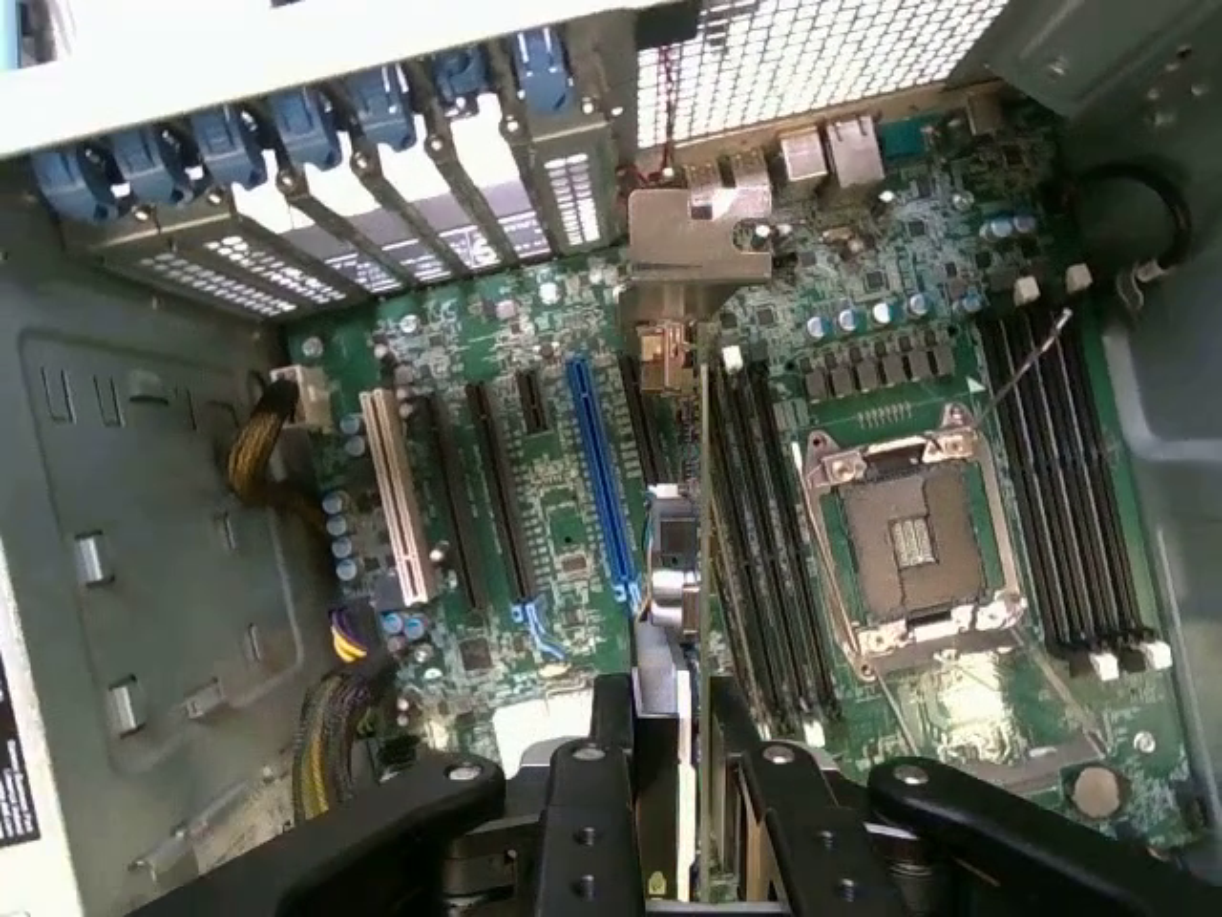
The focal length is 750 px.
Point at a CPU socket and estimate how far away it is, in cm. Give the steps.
Pixel: (892, 505)
Opposite edges: (891, 442), (936, 655)
Span in the image = √((936 - 891)² + (655 - 442)²) = 218 px
True span ≈ 8.6 cm
Depth = focal length × true span / span in the image = 750 × 8.6 / 218 = 29.6 cm
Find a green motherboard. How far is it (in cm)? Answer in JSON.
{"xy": [863, 342], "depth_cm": 30.0}
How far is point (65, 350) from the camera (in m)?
0.20
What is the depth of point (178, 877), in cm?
19.5
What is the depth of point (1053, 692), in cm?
29.8
